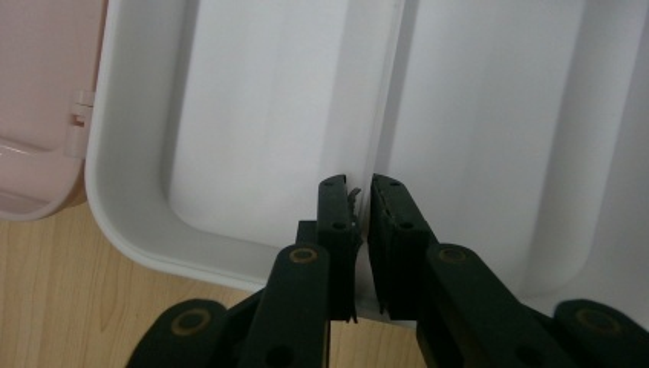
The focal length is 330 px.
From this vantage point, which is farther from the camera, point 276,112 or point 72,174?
point 276,112

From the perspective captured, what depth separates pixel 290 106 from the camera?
0.177m

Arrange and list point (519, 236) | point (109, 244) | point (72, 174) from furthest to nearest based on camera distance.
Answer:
point (109, 244) → point (519, 236) → point (72, 174)

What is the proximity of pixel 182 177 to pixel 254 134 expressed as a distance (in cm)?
4.7

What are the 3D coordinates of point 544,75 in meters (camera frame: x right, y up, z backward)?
(0.117, 0.058, -0.177)

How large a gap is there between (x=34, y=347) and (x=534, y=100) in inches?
14.74

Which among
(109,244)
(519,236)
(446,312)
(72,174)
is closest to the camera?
(446,312)

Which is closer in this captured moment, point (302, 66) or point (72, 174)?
point (72, 174)

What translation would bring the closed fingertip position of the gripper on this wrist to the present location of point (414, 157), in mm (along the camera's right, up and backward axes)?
(37, 22, -62)

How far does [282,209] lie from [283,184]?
1.3 centimetres

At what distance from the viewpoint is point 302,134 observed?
6.97 inches

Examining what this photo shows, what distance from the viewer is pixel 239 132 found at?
178 mm

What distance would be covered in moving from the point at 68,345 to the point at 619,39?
15.90 inches

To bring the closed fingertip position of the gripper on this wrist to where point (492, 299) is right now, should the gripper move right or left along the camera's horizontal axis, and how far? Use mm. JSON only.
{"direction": "right", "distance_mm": 20}

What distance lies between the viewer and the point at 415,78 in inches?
6.92

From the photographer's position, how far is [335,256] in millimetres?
80

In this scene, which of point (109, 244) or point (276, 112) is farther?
point (109, 244)

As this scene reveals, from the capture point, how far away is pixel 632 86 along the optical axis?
17.4 cm

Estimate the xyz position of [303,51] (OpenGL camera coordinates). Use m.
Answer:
(-0.011, 0.070, -0.175)

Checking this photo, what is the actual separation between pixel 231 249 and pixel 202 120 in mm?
70

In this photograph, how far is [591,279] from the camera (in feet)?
0.529

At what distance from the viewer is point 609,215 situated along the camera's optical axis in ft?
0.552

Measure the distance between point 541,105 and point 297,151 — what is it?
0.434ft

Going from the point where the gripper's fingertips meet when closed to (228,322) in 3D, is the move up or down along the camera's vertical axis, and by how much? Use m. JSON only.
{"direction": "down", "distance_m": 0.016}

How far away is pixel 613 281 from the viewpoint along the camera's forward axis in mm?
152

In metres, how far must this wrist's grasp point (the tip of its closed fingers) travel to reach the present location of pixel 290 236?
0.072

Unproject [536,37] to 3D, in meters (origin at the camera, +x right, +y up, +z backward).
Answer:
(0.113, 0.078, -0.176)
